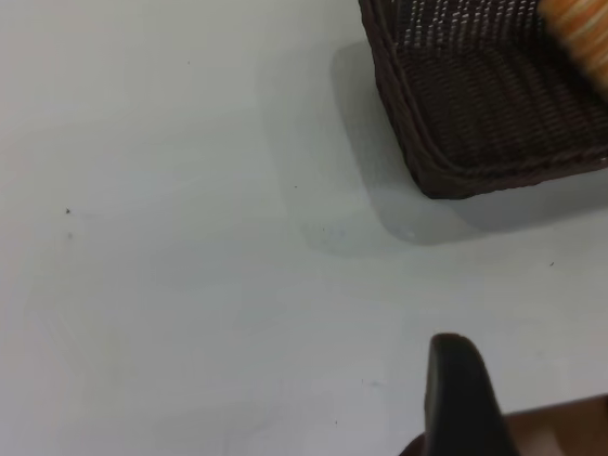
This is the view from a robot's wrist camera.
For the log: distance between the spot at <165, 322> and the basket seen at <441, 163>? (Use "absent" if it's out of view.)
Looks like 226mm.
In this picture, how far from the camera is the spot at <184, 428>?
Maybe 455mm.
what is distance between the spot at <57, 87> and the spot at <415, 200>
About 309mm apart.
